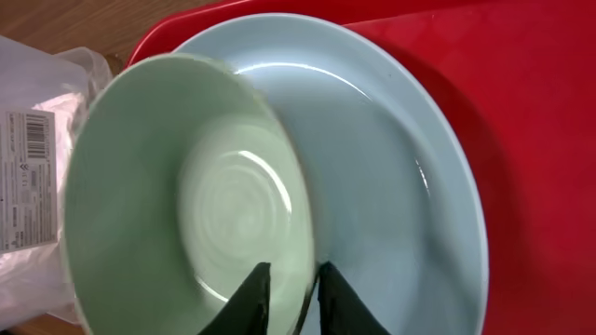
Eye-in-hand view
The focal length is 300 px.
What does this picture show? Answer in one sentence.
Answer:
A dark gripper holds a pale green bowl over a light blue plate on a red surface, with a clear plastic package bearing a barcode label at the left.
If I'm looking through this camera, how far away is point (466,305)? [centimetres] Format: JSON
Answer:
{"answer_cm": 9.2}
is the camera less than 7 cm away from the light blue plate at (391,158)
Format: JSON
Answer:
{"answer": false}
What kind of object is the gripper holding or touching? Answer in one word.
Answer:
Bowl
Who's closer to the camera, point (523,278) or the pale green bowl at (187,187)? Format: JSON
Answer:
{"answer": "point (523,278)"}
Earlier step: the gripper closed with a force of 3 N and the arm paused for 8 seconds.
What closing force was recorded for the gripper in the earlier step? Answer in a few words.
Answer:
3 N
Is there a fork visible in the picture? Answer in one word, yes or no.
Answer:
No
